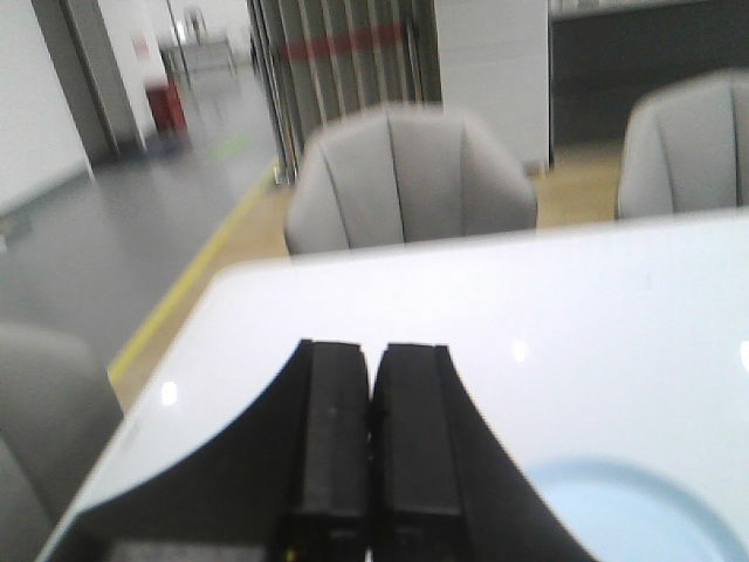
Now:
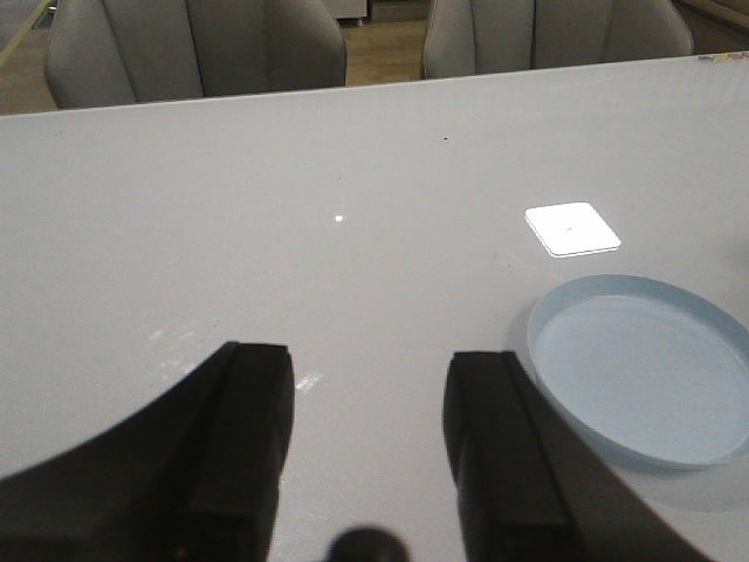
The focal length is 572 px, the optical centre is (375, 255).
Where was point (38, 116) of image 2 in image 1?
[279, 268]
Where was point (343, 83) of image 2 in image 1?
[534, 229]
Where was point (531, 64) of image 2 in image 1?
[739, 203]
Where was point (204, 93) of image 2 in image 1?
[406, 243]
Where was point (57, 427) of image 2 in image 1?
hidden
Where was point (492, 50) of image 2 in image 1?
[691, 191]
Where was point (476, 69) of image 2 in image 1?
[675, 209]
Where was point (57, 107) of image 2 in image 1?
[291, 259]
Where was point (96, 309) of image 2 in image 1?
hidden
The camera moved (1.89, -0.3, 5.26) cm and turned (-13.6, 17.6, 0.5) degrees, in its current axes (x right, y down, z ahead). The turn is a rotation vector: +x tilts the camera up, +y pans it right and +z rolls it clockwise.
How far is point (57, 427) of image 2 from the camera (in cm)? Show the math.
In image 1: hidden, so can't triangulate
Depth by eye ≈ 41.9 cm
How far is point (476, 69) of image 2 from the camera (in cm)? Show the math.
In image 1: (675, 209)
Lens distortion: small
Corrected for the turn = (675, 209) rotated by (13.6, -17.6, -0.5) degrees = (483, 77)
Disparity in y = 77 - 69 = 8 px, too small to triangulate
Depth by eye ≈ 104.2 cm
